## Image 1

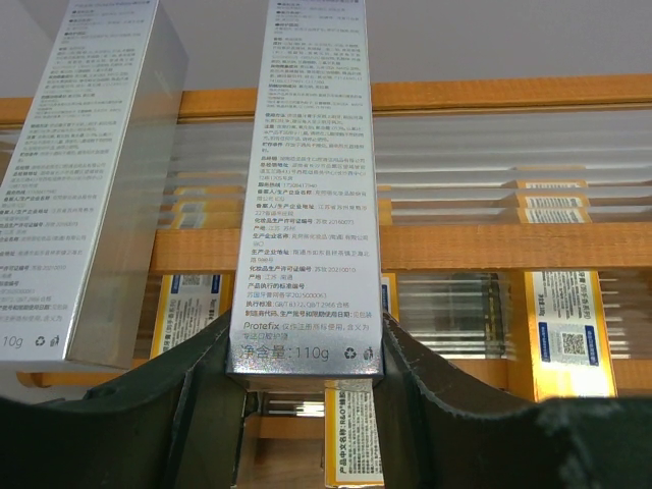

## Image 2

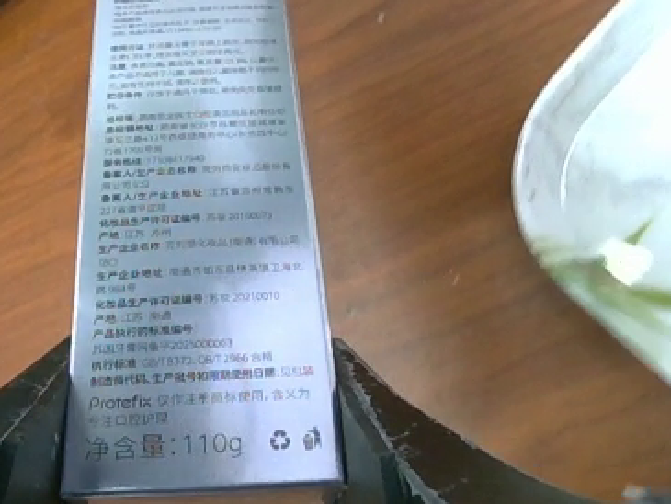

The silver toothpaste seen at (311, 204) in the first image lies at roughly 130 mm from the camera.
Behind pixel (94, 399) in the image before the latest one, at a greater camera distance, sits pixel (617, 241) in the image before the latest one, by 99 mm.
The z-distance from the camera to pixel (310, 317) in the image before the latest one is 115 mm.
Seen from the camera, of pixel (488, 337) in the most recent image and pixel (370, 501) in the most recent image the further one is pixel (488, 337) in the most recent image.
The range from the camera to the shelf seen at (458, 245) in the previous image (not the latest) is 169 mm.
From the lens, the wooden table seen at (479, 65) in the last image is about 246 mm away.
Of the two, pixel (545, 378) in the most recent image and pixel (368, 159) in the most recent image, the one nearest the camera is pixel (545, 378) in the most recent image.
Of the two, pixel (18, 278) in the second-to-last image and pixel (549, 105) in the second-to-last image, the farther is pixel (549, 105) in the second-to-last image.
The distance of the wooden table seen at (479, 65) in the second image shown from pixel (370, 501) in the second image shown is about 189 mm.
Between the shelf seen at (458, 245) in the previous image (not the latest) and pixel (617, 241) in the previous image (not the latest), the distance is 65 mm.
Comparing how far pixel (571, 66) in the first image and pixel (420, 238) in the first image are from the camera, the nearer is pixel (420, 238) in the first image.
